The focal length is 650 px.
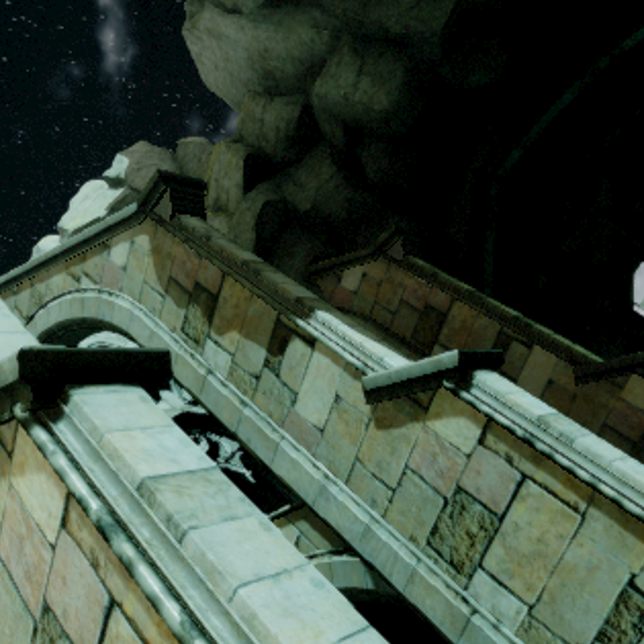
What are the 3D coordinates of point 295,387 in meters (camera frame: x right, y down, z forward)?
(-0.31, 0.90, 8.60)

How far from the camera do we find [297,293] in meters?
8.96

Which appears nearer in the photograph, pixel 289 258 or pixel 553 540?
pixel 553 540

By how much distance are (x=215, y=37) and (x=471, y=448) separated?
1548 cm

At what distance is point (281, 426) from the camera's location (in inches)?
346

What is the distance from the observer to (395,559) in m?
7.19

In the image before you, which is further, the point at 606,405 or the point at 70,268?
the point at 70,268

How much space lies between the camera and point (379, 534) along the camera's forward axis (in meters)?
7.38

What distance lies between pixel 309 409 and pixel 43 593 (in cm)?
484

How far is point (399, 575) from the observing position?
713 centimetres

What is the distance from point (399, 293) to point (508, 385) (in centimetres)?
815

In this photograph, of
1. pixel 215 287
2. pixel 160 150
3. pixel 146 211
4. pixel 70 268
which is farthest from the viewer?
pixel 160 150

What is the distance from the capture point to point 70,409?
150 inches

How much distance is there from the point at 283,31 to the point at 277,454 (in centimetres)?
1176

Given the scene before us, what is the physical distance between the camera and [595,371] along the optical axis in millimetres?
11326

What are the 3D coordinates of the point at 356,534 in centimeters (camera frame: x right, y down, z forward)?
(44, 259, 763)

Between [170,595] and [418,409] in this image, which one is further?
[418,409]

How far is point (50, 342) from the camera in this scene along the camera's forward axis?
46.2ft

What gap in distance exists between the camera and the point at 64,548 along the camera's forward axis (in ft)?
11.8

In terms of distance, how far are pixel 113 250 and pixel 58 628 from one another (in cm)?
911

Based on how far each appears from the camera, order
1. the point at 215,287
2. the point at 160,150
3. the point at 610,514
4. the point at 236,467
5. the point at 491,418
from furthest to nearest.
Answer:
1. the point at 160,150
2. the point at 236,467
3. the point at 215,287
4. the point at 491,418
5. the point at 610,514

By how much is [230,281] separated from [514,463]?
505 cm

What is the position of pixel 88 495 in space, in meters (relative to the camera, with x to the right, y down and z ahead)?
(-1.14, 0.88, 3.31)
